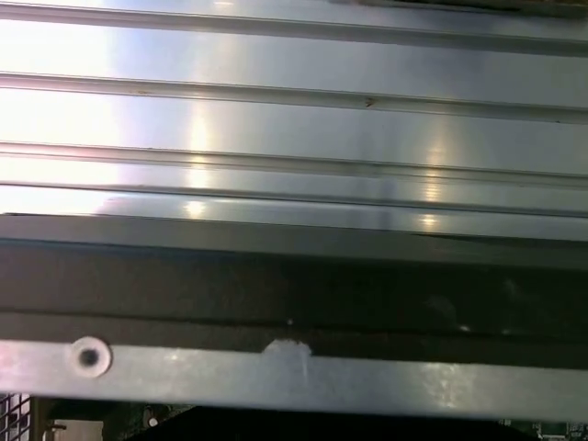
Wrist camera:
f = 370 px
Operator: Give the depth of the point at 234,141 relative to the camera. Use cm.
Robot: About 21.8cm
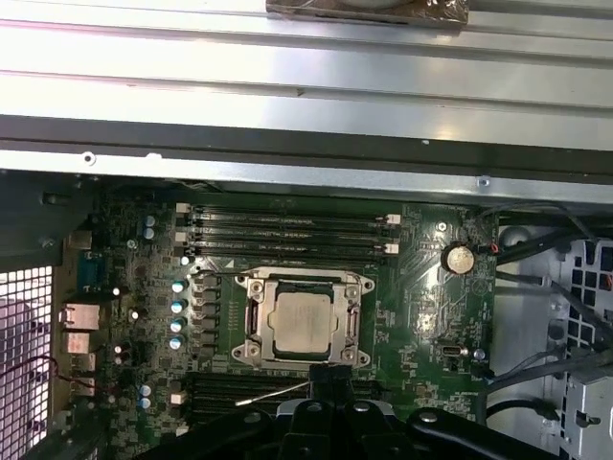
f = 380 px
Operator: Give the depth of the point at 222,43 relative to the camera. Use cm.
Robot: About 30.2cm
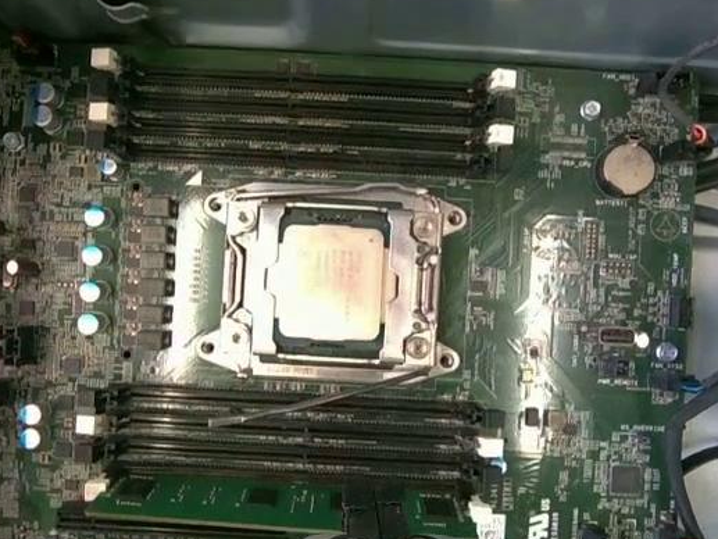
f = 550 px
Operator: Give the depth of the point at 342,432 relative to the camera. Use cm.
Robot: About 21.1cm
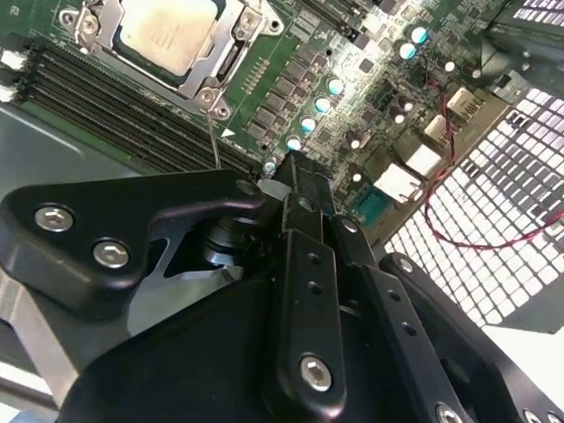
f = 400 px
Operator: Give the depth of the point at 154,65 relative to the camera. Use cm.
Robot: About 21.3cm
